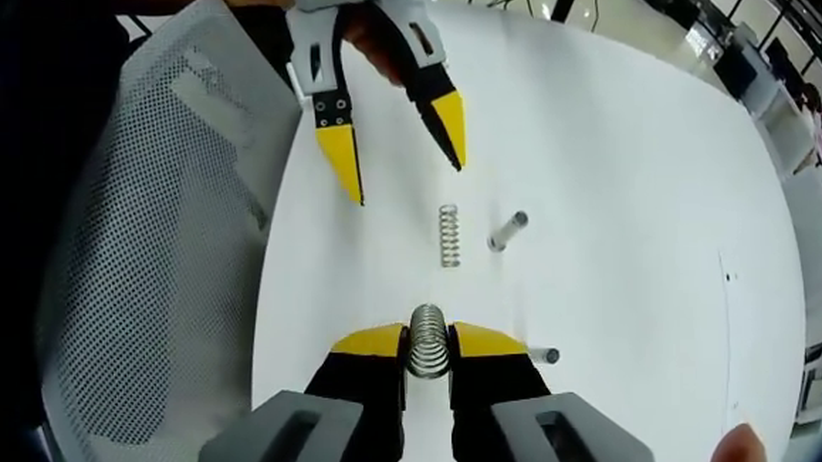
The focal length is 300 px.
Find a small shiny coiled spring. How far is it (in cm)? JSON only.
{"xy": [449, 215], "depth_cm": 26.4}
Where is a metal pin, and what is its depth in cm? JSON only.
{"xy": [499, 239], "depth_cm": 23.7}
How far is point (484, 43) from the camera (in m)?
0.394
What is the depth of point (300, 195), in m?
0.266
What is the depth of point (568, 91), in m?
0.363
